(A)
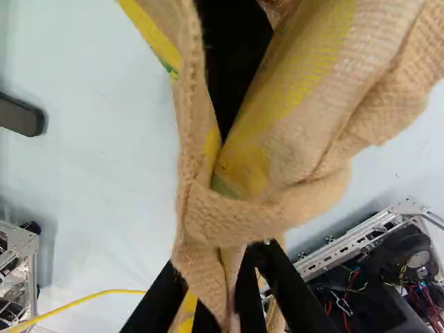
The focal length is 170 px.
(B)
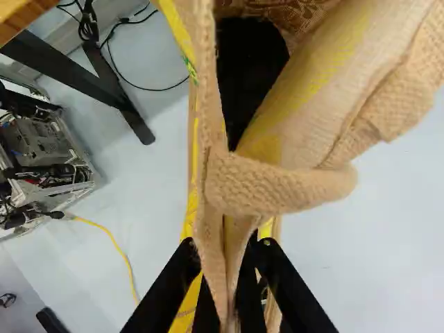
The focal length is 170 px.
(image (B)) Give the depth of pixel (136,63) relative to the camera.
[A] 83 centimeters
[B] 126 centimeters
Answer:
A
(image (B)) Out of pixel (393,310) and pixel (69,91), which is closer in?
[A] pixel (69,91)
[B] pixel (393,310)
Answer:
A
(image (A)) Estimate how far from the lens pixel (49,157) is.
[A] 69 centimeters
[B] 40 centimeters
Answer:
B
